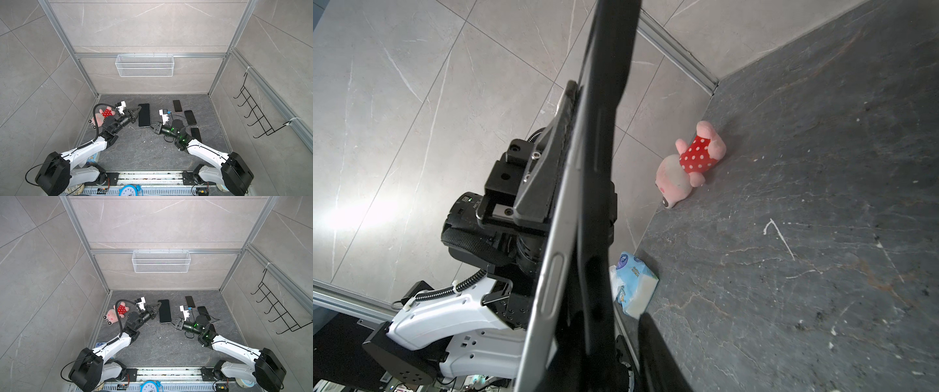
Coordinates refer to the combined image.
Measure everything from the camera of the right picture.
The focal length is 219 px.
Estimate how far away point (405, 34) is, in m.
0.534
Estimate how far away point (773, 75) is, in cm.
46.9
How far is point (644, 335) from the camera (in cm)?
7.6
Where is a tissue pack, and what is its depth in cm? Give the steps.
Pixel: (632, 285)
Opposite edges: (619, 303), (644, 263)
Span in the image = √((644 - 619)² + (303 - 263)²) = 47 px
Actual span ≈ 10.5 cm
Distance = focal length · actual span / span in the image = 219 · 10.5 / 47 = 48.9 cm
